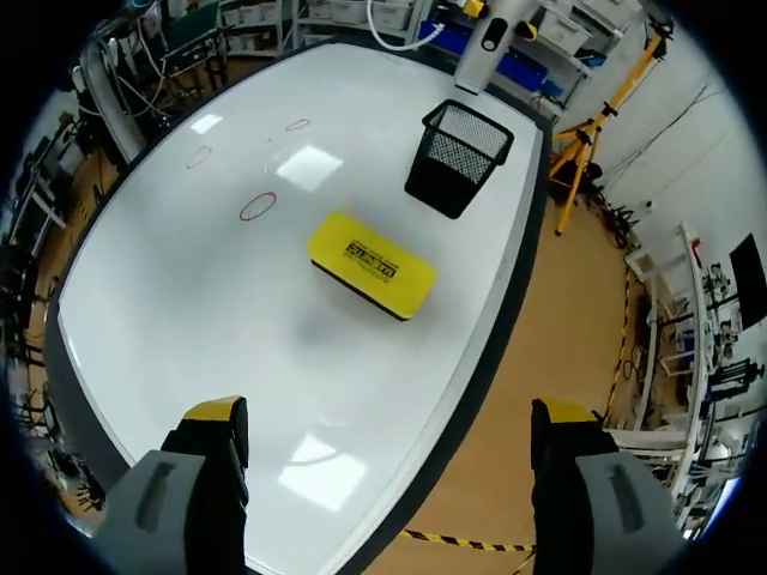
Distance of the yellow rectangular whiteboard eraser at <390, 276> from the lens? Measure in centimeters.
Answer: 21 centimeters
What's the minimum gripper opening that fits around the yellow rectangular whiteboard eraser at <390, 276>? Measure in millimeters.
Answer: 54 millimeters
